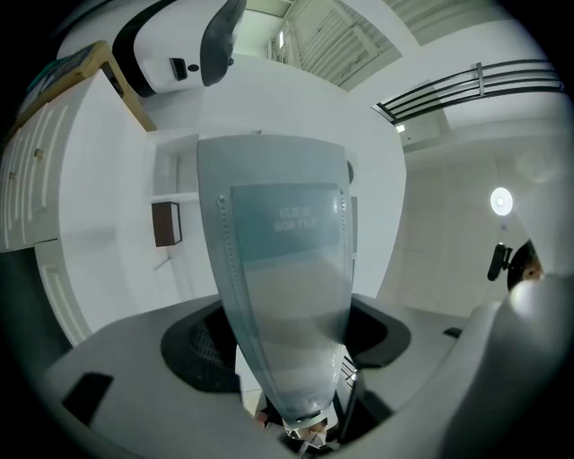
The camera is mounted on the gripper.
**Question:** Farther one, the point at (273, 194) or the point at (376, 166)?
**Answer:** the point at (376, 166)

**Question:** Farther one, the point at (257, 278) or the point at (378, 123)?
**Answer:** the point at (378, 123)

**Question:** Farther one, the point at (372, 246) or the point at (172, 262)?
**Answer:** the point at (372, 246)

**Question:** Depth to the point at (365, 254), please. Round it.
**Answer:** approximately 1.3 m

